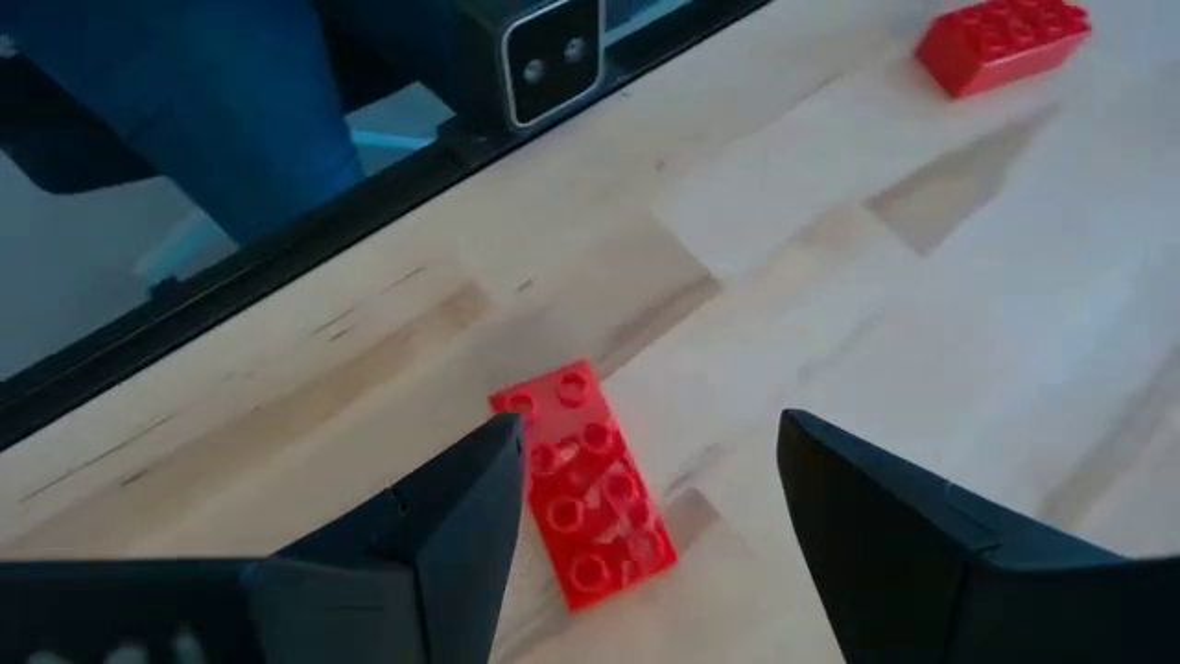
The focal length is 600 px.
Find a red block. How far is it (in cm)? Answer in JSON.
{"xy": [609, 545], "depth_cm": 16.1}
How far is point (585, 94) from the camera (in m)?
0.231
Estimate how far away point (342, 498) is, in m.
0.177
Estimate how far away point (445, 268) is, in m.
0.210
